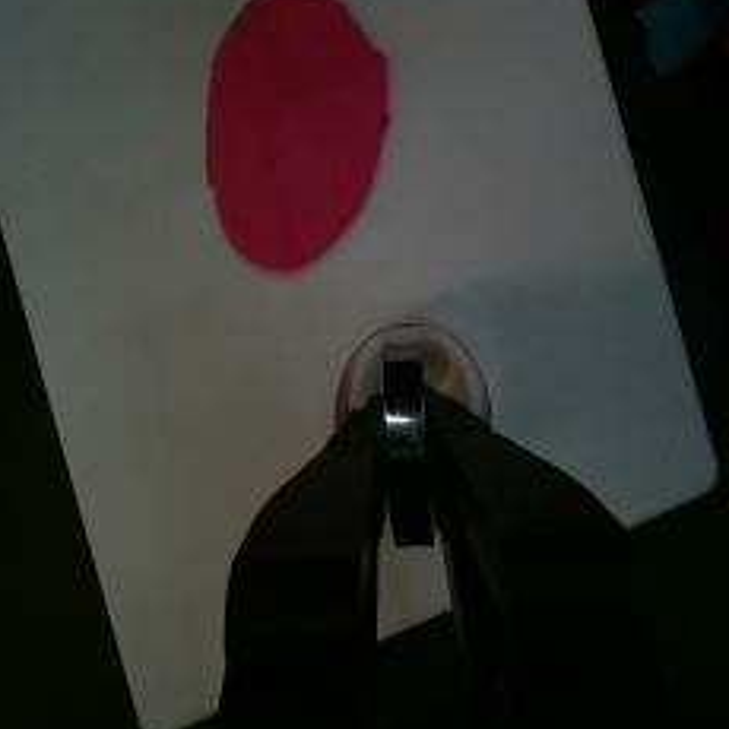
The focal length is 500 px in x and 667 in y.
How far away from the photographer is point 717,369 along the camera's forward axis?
0.206m

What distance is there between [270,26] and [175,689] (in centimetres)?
22.6

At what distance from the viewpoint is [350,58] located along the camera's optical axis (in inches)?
8.28

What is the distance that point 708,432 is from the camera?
0.679 ft

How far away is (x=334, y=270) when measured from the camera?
21.7 cm

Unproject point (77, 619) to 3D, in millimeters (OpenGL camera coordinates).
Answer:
(-133, -89, -232)

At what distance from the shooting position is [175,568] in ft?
0.743

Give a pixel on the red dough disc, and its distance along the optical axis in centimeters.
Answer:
(302, 122), 21.2 centimeters

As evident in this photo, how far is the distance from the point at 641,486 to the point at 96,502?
0.791 ft

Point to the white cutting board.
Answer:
(511, 179)

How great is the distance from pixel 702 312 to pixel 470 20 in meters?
0.137

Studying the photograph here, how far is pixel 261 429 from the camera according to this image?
222 mm

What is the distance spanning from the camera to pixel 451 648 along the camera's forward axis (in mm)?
221

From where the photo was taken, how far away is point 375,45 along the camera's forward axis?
0.214m

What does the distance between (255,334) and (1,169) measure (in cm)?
13.0

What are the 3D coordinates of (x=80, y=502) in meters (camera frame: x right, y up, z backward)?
(-0.130, -0.047, -0.229)
